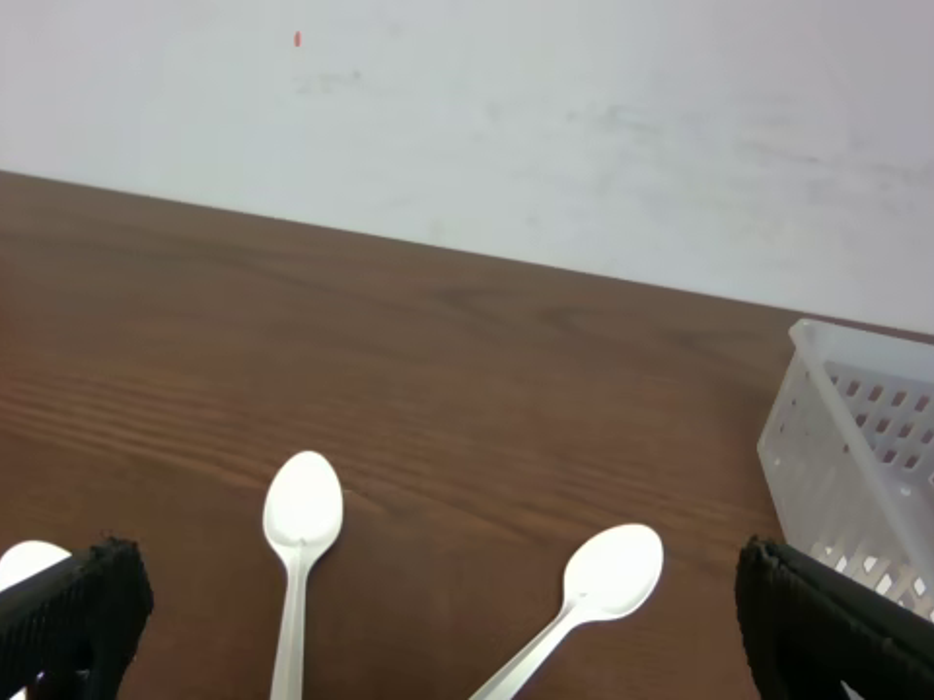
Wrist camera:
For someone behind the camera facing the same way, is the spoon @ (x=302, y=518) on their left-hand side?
yes
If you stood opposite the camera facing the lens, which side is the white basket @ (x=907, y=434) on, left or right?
left
